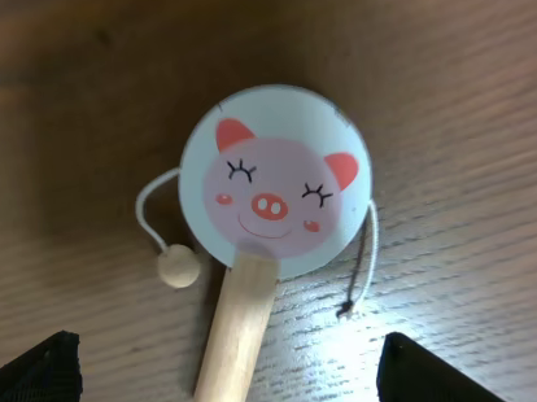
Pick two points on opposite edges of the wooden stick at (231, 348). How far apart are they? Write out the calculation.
True size ~ 1.4 cm
Edge pixels: (208, 342), (257, 355)
Size in the image = sqrt((257 - 208)**2 + (355 - 342)**2) = 51 px
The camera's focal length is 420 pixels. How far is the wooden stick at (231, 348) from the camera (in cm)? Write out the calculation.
Depth = focal length * true size / size in the image = 420 * 1.4 / 51 = 11.5 cm
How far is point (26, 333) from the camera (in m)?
0.136
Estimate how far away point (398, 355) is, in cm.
9.0
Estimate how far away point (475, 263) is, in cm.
12.1
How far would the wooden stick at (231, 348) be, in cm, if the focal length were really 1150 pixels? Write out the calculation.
Depth = focal length * true size / size in the image = 1150 * 1.4 / 51 = 31.6 cm
